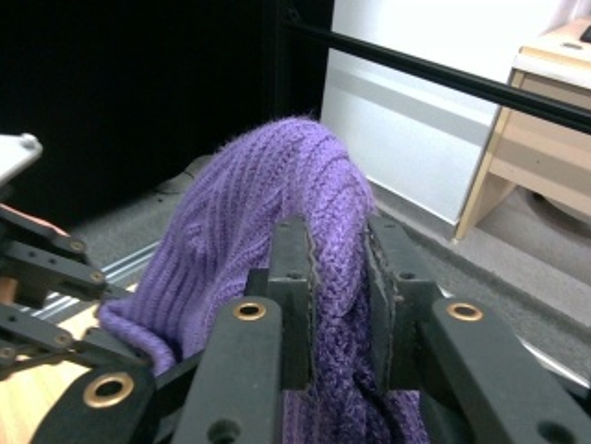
The picture puts point column 143, row 126 at a depth of 1.48 meters.
In this image, the depth of point column 575, row 123 is roughly 0.83 meters.
Looking at point column 109, row 333 and point column 355, row 115, the camera sits closer to point column 109, row 333.
Of point column 455, row 332 and point column 241, row 93, the one farther from the camera is point column 241, row 93.
Point column 167, row 202 sits 1.71 meters from the camera.
Between point column 455, row 332 and point column 167, row 202, the distance is 1.75 meters.
